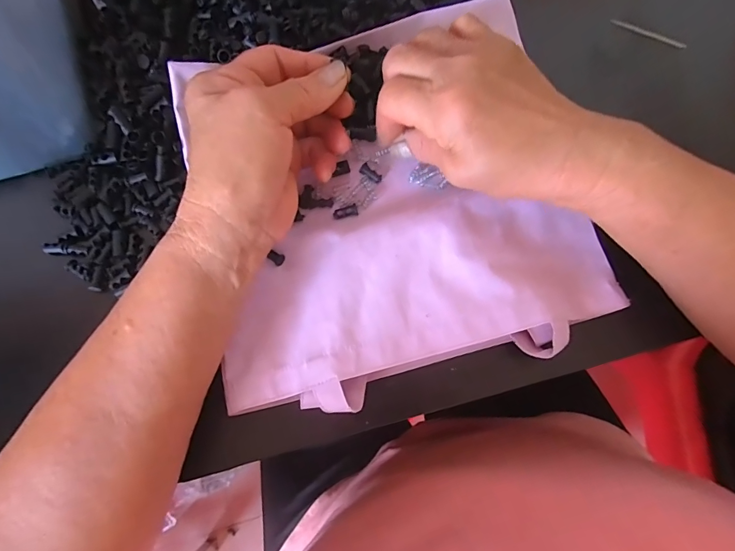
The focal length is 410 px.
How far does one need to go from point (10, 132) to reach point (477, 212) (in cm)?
31.6

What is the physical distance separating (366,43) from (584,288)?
0.756ft

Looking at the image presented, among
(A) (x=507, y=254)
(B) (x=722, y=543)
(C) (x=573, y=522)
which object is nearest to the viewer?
(B) (x=722, y=543)

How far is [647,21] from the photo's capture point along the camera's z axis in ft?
1.303

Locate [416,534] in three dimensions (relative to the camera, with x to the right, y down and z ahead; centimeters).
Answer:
(3.0, 15.9, 25.5)

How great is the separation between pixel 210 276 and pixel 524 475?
23.1cm

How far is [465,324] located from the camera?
9.91 inches

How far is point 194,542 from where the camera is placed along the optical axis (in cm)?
88.9

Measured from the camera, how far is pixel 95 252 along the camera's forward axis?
0.902 ft

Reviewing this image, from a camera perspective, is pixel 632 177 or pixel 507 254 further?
pixel 507 254

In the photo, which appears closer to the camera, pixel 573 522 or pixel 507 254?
pixel 573 522

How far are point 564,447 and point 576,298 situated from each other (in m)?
0.113

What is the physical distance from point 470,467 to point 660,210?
20.5 centimetres

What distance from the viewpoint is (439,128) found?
0.215 metres

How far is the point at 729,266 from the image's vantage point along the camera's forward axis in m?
0.218

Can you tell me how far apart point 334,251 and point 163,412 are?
0.131 m

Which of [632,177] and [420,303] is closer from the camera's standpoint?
[632,177]

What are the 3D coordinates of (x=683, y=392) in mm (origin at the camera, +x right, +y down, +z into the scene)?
(408, 151, 545)

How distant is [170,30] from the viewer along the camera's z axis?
0.928ft

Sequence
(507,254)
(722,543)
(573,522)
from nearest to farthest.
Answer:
(722,543) < (573,522) < (507,254)

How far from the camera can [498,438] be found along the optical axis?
33.3cm

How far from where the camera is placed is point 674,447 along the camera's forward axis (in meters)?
0.545

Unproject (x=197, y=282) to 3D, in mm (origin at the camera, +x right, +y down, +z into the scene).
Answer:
(-85, 3, 202)
